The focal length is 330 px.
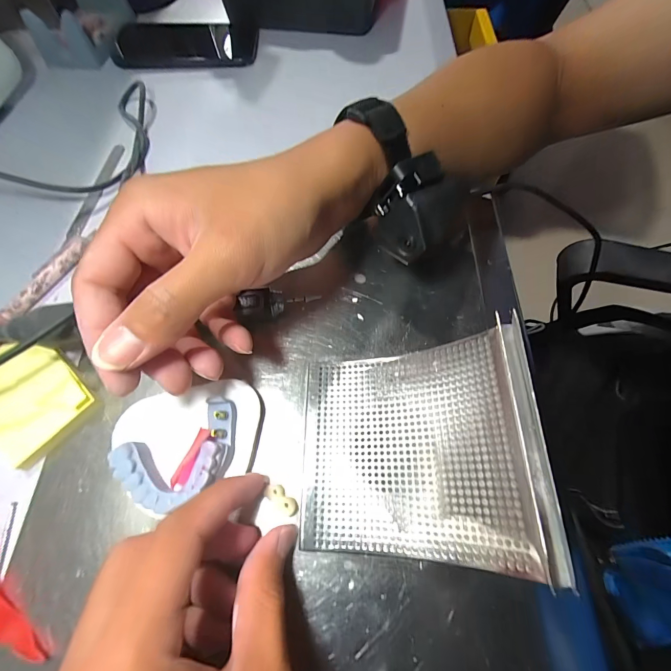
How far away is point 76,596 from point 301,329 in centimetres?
17.8

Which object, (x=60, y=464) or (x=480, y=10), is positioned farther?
(x=480, y=10)

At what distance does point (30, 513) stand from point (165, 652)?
5.42 inches

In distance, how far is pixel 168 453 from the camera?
0.598ft

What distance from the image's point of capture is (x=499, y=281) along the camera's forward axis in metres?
0.239

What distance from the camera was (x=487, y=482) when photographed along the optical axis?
14.1cm

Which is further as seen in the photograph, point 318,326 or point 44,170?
point 44,170

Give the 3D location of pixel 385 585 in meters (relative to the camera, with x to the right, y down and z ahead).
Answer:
(0.025, 0.123, 0.163)

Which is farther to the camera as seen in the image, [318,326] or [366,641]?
[318,326]

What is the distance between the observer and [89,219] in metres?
0.263

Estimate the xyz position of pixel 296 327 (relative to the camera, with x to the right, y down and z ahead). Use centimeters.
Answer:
(-2.6, -0.6, 22.2)

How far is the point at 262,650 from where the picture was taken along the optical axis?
4.79 inches

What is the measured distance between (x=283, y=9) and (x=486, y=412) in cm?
44.2

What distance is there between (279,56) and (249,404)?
14.76 inches

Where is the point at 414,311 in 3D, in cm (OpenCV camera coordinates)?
(5.3, -1.6, 22.6)

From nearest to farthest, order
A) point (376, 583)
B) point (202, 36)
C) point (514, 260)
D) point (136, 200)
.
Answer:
point (136, 200), point (376, 583), point (202, 36), point (514, 260)

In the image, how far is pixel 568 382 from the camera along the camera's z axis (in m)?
0.387

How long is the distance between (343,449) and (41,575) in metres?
0.165

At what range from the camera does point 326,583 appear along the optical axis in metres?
0.164

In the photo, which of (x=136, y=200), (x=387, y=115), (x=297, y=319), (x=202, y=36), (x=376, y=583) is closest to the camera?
(x=136, y=200)

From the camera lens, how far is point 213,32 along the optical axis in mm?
366

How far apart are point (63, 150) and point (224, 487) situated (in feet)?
1.464

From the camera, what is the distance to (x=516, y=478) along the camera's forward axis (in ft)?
0.435
